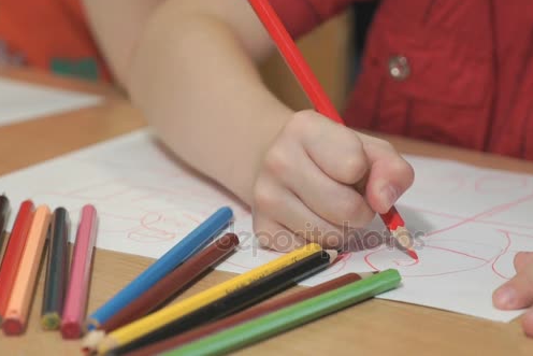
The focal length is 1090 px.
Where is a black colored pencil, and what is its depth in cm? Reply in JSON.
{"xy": [56, 270], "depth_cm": 43.3}
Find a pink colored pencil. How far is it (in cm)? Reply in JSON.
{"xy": [80, 275], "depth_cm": 43.3}
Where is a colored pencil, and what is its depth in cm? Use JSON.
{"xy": [166, 287], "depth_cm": 42.3}
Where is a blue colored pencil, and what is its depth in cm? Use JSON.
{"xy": [163, 266], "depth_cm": 44.0}
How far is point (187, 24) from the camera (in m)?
0.627
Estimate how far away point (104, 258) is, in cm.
46.8
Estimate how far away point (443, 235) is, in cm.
50.2
